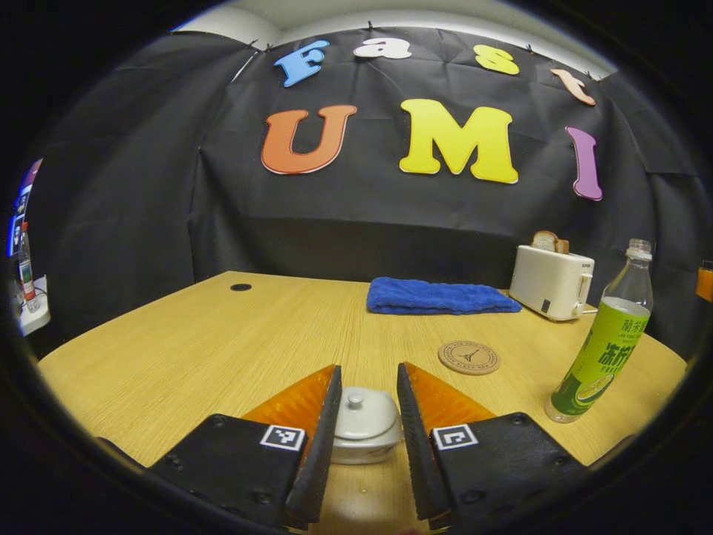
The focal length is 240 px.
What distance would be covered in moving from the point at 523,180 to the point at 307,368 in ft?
2.300

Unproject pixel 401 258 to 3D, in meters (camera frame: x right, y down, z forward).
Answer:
(0.113, -0.025, 0.591)

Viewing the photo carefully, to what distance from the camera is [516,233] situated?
20.59 inches

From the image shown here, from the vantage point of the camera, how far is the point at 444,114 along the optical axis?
20.34 inches

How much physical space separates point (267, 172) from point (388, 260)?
1.529 feet

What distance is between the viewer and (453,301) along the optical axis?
1.420 feet

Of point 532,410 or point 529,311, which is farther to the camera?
point 529,311

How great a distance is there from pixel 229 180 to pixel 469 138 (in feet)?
2.425

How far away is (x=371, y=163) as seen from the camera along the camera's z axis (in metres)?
0.580

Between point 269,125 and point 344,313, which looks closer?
point 344,313

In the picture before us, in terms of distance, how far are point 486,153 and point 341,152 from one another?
15.90 inches

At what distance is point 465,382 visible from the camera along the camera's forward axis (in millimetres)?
217

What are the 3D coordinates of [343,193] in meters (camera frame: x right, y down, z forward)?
(-0.035, -0.220, 0.595)

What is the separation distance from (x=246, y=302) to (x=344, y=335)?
227 mm

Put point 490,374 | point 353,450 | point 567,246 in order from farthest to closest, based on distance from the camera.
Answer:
1. point 567,246
2. point 490,374
3. point 353,450

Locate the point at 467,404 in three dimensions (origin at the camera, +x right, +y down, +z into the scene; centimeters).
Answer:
(5.0, 7.1, 8.3)

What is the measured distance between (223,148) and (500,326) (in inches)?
38.42

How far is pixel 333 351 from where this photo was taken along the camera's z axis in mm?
288

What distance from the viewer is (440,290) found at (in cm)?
47.9

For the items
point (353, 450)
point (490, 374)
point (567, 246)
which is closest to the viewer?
point (353, 450)

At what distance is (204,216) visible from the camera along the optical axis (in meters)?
0.675

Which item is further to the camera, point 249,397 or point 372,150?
point 372,150

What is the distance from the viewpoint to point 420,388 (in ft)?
0.349
